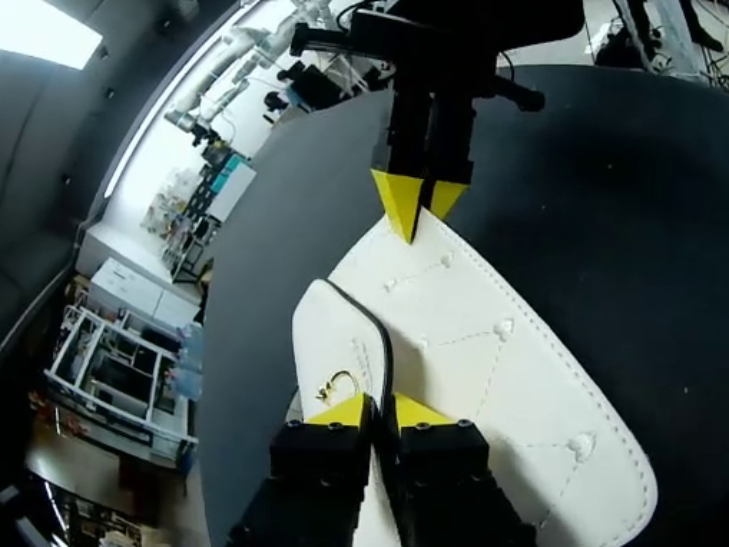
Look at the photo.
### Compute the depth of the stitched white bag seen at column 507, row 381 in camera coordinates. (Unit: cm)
10.1 cm.

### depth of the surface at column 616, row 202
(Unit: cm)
12.6 cm.

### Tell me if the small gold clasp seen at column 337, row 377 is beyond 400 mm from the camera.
No.

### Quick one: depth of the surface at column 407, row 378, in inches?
5.3 in.

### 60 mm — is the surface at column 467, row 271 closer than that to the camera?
No.

